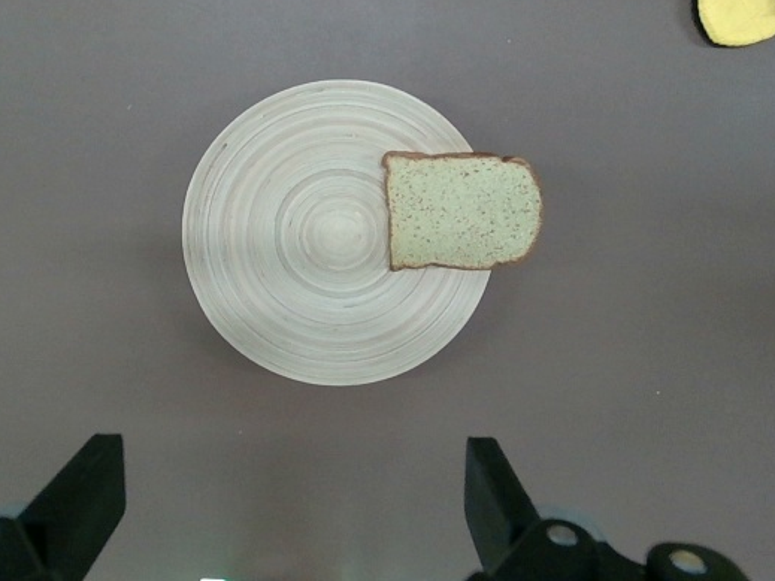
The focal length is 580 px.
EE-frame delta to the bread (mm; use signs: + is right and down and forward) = [+130, -47, +375]
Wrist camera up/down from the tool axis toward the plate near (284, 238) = up
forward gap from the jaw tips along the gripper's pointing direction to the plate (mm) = 417
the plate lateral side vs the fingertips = left
